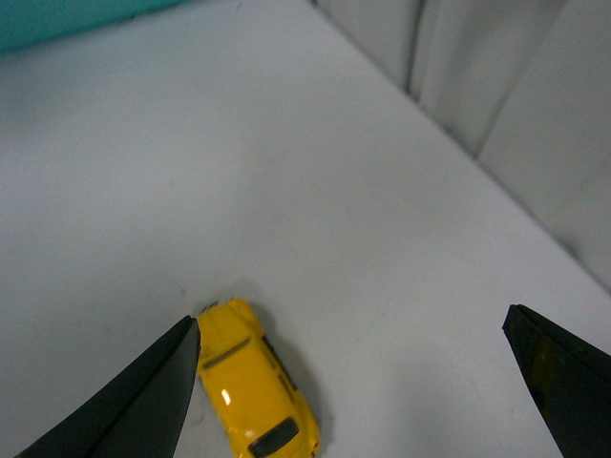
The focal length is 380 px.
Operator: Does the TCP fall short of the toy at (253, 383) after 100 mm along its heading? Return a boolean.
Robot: False
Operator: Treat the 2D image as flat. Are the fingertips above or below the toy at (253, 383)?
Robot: Above
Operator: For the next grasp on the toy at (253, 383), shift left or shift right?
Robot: Left
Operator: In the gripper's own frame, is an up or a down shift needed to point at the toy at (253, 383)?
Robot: Down
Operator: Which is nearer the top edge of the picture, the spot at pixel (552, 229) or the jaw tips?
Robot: The spot at pixel (552, 229)
